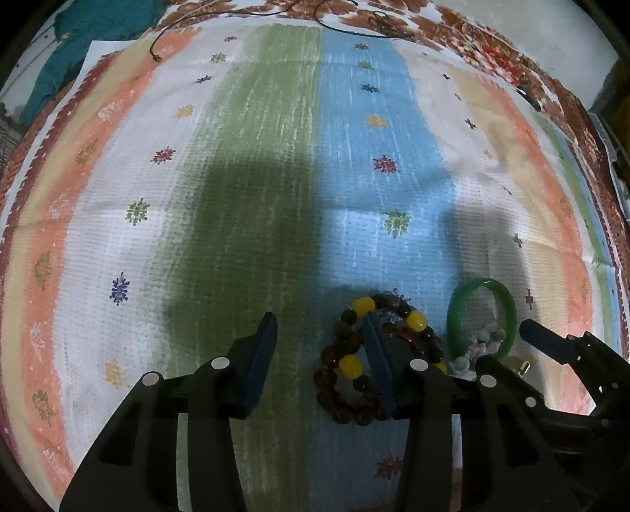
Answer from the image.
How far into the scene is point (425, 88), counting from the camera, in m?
About 0.238 m.
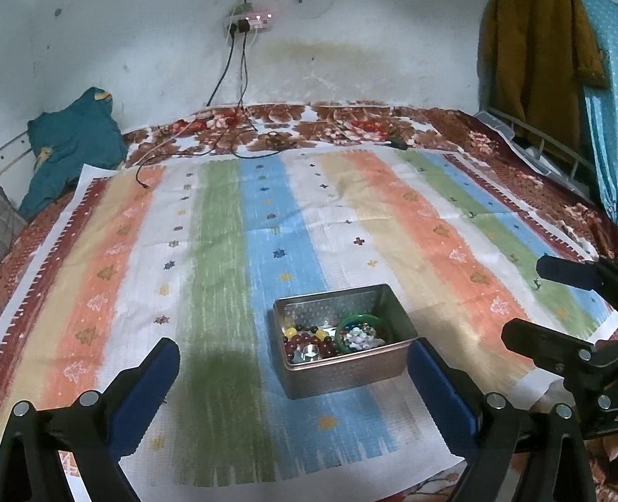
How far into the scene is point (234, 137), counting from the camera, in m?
About 0.905 m.
